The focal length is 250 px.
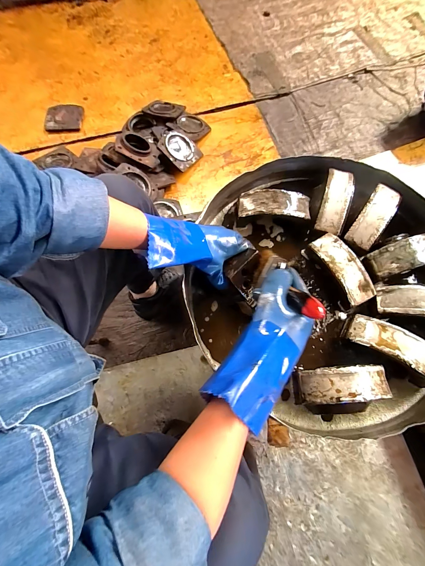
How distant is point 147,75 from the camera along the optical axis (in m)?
1.527

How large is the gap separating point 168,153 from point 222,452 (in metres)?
1.139

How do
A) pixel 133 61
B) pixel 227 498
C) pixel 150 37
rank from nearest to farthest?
pixel 227 498
pixel 133 61
pixel 150 37

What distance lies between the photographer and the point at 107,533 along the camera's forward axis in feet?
0.726

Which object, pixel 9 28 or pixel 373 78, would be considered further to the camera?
pixel 9 28

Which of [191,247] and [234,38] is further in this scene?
[234,38]

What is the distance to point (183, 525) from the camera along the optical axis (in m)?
0.226

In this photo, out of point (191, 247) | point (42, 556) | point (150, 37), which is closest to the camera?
point (42, 556)

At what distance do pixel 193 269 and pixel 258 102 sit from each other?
1192 millimetres

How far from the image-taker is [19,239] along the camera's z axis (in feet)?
0.907

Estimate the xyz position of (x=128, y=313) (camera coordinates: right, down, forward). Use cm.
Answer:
(-29.3, 11.2, 91.3)

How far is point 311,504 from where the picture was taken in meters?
0.676

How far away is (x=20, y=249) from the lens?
0.928 feet

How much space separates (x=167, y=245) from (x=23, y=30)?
8.318ft

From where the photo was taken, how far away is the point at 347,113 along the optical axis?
124.2cm

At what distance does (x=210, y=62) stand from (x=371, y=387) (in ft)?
6.041

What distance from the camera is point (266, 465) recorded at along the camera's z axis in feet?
2.338

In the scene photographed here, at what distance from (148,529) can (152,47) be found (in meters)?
2.264

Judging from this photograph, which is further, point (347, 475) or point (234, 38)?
point (234, 38)

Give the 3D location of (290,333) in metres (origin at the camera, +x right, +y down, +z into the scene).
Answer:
(0.101, 0.066, 0.317)

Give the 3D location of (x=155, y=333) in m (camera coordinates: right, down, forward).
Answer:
(-0.189, 0.174, 0.871)

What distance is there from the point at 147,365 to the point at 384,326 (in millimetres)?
678

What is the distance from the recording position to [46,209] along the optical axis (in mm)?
296
